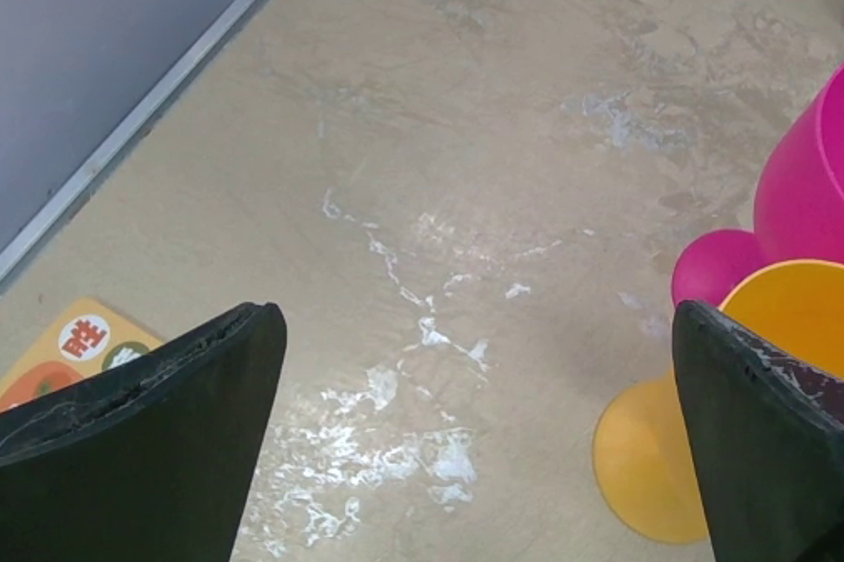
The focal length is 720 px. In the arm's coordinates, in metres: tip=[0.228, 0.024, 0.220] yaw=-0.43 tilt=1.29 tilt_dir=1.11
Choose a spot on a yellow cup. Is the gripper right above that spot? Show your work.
Yellow cup: at (813, 306)
Spot straight below the gripper: (454, 449)
Offset right in the picture ≈ 0.109 m
Offset up in the picture ≈ 0.026 m
Picture right, in the arm's axes = (cos(yaw), sin(yaw)) = (cos(-0.43), sin(-0.43)) = (0.909, -0.417)
Picture up, in the arm's axes = (-sin(yaw), cos(yaw)) = (0.417, 0.909)
Move = offset right · picture right + offset up · picture up = 0.109 · (0.909, -0.417) + 0.026 · (0.417, 0.909) = (0.110, -0.022) m
Goal = tip + move = (0.228, 0.024) + (0.110, -0.022) = (0.338, 0.002) m
Distance to move = √(0.110² + (-0.022)²) = 0.112 m
Lined up (within 0.02 m)? 0.112 ≥ 0.02, so no
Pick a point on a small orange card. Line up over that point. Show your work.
Small orange card: at (92, 341)
Spot straight below the gripper: (454, 449)
Offset right in the picture ≈ -0.170 m
Offset up in the picture ≈ 0.045 m
Picture right, in the arm's axes = (cos(yaw), sin(yaw)) = (cos(-0.43), sin(-0.43)) = (0.909, -0.417)
Picture up, in the arm's axes = (-sin(yaw), cos(yaw)) = (0.417, 0.909)
Move = offset right · picture right + offset up · picture up = -0.170 · (0.909, -0.417) + 0.045 · (0.417, 0.909) = (-0.136, 0.112) m
Goal = tip + move = (0.228, 0.024) + (-0.136, 0.112) = (0.092, 0.136) m
Distance to move = √((-0.136)² + 0.112²) = 0.176 m
Lined up before moving (within 0.02 m)? 0.176 ≥ 0.02, so no
